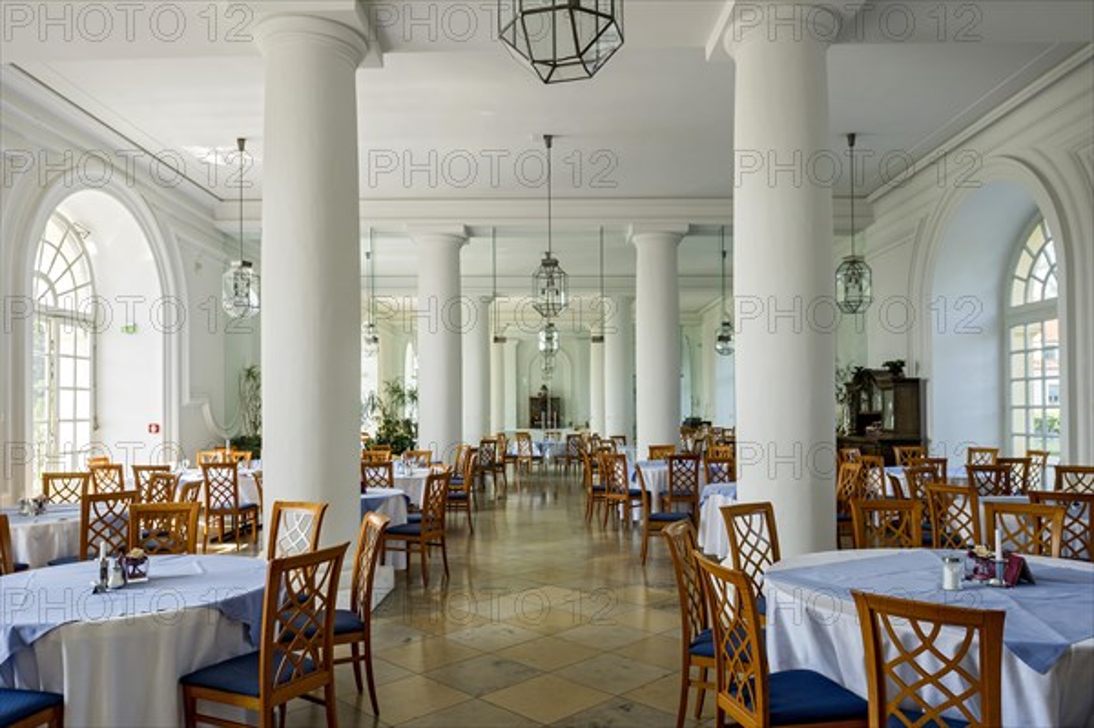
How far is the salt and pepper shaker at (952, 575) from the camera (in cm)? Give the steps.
Endpoints: (952, 556), (952, 591)
Physical size ≈ 13.0 cm
Apparent size = 591 - 556 = 35 px
Focal length ≈ 830 px
Depth = focal length * physical size / apparent size = 830 * 13.0 / 35 = 308.3 cm
